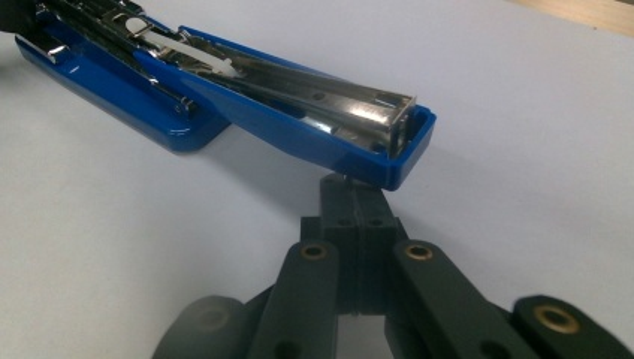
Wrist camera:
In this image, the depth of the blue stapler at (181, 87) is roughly 12cm.
